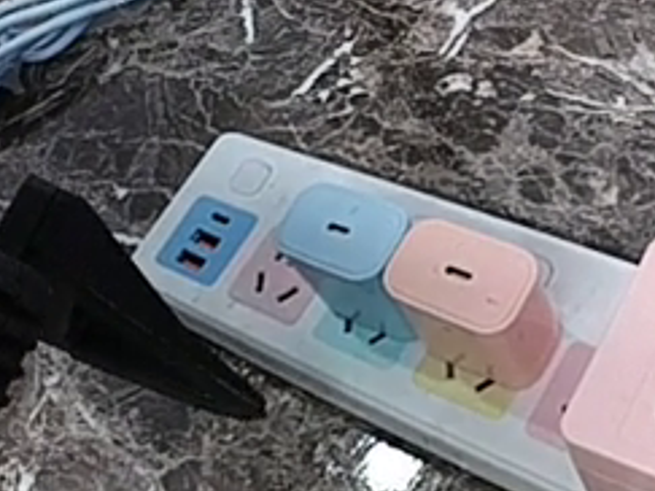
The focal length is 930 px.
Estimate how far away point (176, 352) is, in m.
0.230
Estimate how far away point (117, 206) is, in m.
0.431
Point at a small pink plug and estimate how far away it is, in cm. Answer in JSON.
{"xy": [467, 290], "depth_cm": 25.1}
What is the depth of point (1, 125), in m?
0.509
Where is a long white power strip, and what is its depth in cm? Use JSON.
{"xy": [246, 298], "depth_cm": 33.3}
